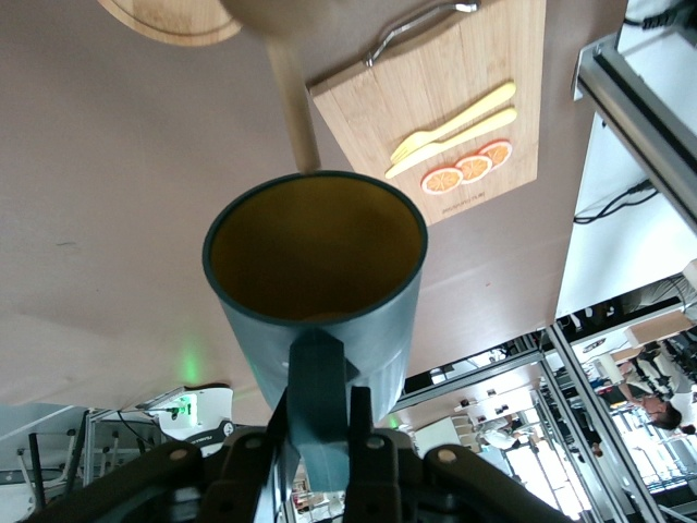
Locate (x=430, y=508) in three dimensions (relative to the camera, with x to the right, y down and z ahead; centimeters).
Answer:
(2.0, 6.2, 10.7)

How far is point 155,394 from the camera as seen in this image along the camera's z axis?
1054mm

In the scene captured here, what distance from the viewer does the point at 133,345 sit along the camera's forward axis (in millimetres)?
798

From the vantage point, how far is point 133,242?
551mm

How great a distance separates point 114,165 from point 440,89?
355mm

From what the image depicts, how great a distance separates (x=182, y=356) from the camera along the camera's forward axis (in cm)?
89.9

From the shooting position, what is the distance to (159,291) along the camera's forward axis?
0.666 meters

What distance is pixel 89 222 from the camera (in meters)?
0.500

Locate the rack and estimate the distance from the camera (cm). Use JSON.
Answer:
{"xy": [174, 16], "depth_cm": 32.7}

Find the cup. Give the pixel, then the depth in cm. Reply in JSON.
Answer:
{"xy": [316, 278], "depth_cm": 22.1}

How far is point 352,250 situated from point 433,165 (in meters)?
0.387

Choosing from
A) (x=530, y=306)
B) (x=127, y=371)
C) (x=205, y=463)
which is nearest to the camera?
(x=205, y=463)

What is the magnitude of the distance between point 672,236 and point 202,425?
131.3cm

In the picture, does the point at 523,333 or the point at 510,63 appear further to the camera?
the point at 523,333

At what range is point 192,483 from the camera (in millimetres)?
107

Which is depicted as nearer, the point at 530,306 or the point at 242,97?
the point at 242,97

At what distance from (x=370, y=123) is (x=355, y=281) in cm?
29.9

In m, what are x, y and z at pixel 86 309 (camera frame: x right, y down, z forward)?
(-0.413, 0.068, 0.651)

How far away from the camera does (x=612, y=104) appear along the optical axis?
46.0 centimetres
